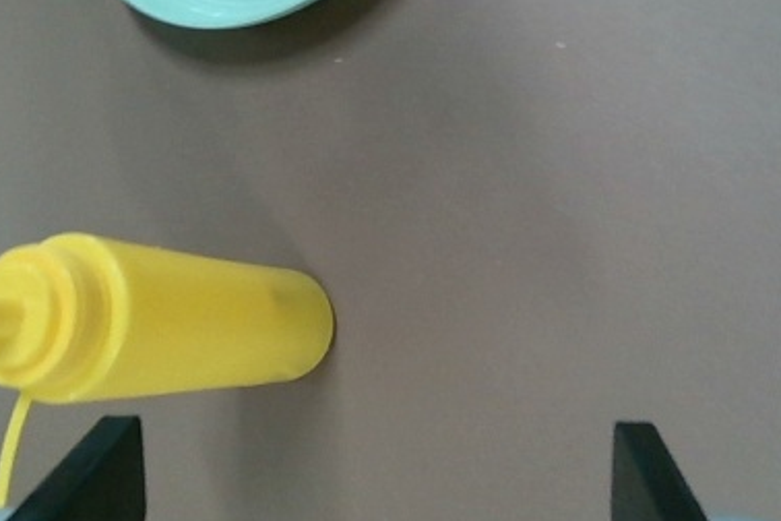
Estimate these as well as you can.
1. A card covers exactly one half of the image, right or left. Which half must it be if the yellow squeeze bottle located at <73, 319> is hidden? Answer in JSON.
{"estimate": "left"}
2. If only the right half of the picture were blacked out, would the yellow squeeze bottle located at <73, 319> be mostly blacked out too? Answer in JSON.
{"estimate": "no"}
